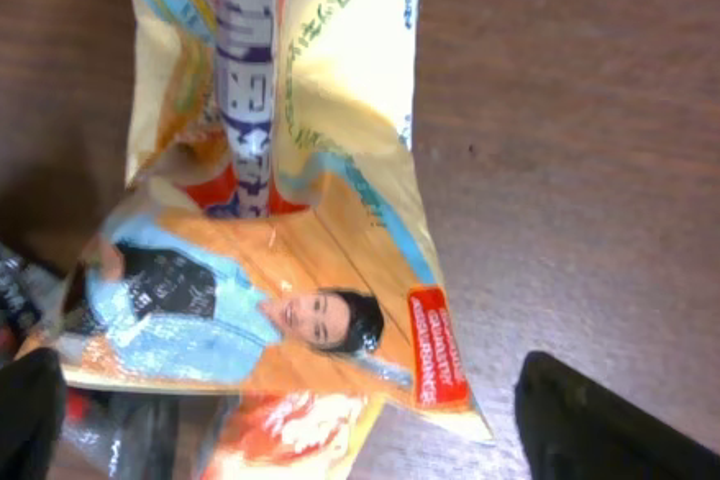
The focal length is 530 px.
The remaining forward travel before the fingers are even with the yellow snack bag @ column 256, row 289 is 3.0cm.
